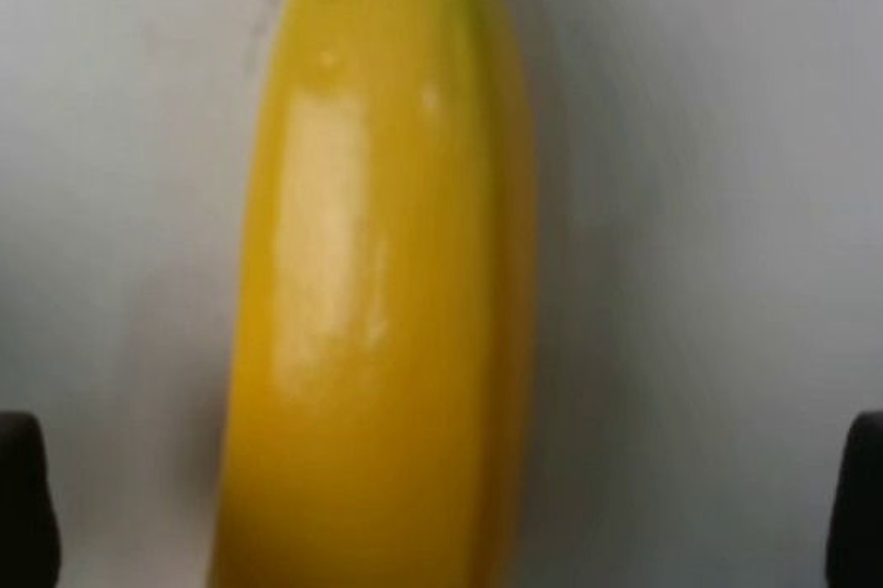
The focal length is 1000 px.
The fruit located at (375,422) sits 10.9 centimetres from the camera.
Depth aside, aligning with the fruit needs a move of 0.7 centimetres to the left and 1.0 centimetres up.
